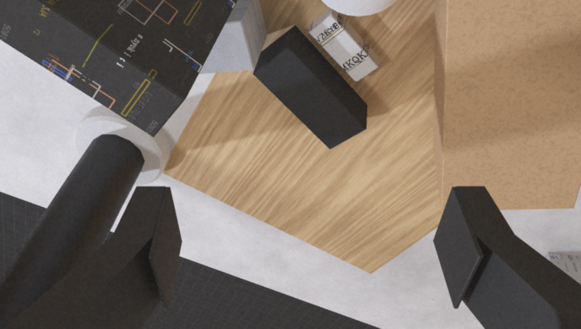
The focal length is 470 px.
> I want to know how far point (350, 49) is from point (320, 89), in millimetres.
36
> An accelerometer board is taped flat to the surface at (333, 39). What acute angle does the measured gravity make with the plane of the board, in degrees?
90
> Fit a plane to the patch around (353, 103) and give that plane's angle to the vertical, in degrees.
0
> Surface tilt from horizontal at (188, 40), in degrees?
90
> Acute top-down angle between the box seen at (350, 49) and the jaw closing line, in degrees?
45
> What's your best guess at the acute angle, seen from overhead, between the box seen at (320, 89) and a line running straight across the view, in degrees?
48
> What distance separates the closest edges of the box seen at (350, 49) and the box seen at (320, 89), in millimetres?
10
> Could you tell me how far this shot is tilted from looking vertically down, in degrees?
44
